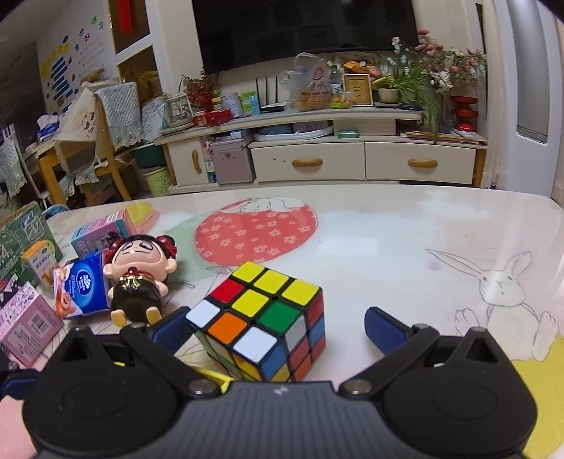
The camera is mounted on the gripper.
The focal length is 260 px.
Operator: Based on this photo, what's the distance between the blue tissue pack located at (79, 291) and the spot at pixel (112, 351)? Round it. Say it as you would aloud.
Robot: sixteen centimetres
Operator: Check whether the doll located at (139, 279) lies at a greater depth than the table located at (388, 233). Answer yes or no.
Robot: no
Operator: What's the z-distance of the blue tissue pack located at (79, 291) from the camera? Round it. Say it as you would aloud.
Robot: eighteen centimetres
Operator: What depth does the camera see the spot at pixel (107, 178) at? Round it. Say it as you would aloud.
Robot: one hundred sixty-one centimetres
